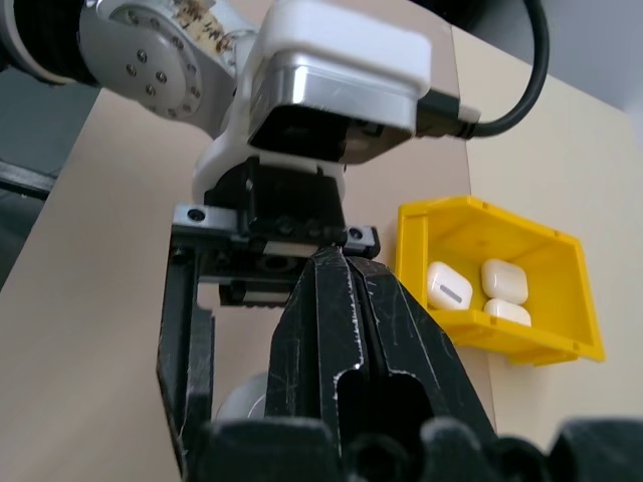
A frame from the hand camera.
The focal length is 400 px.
Q: Ranking pixel (90, 178) and the yellow bin seen at (499, 279) by distance from the camera, which comes out farther? Reply in plain English.
A: Checking pixel (90, 178) against the yellow bin seen at (499, 279), the farther from the camera turns out to be the yellow bin seen at (499, 279).
Q: Next: pixel (187, 64) or pixel (567, 275), which is closer to the camera? Reply in plain English.
A: Comparing how far pixel (187, 64) and pixel (567, 275) are from the camera, the nearer is pixel (187, 64).
Q: Find the depth of pixel (294, 326). Reply in plain English.
A: Pixel (294, 326) is at a depth of 6.7 cm.
Q: is pixel (325, 272) nearer to camera compared to pixel (634, 317)
(Y/N)
A: Y
